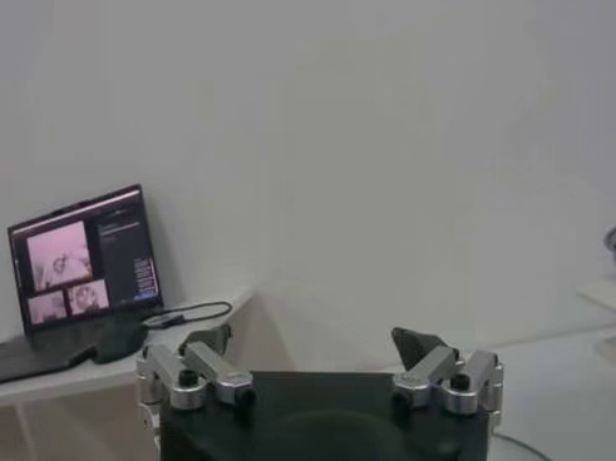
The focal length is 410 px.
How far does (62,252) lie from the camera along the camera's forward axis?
884 millimetres

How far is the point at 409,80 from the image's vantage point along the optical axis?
0.716m

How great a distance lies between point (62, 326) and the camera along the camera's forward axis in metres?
0.875

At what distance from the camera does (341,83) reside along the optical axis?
0.743 m

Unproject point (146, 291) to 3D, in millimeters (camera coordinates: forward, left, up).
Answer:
(831, 331, -124)

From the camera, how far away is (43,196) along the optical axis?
0.926 meters

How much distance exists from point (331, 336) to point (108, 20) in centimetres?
78.6

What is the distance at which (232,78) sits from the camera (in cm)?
79.1

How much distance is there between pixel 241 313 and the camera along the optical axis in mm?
836

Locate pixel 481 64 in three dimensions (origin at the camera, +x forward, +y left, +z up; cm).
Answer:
(68.7, -28.6, 27.4)

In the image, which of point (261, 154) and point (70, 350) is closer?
point (70, 350)

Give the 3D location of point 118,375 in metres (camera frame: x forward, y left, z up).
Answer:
(0.499, 0.234, -0.178)

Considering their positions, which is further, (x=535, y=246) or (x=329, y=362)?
(x=329, y=362)

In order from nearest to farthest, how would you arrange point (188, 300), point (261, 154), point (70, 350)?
point (70, 350), point (261, 154), point (188, 300)

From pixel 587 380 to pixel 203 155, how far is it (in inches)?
28.92

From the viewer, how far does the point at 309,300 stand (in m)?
0.799

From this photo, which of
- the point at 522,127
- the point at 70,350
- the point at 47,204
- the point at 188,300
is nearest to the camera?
the point at 70,350

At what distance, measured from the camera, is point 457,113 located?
2.309 feet

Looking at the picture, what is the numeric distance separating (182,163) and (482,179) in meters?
0.569

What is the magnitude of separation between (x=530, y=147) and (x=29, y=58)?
1.036 m

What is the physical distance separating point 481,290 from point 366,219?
23.2 centimetres

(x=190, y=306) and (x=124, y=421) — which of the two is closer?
(x=190, y=306)

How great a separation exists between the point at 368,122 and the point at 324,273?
290mm
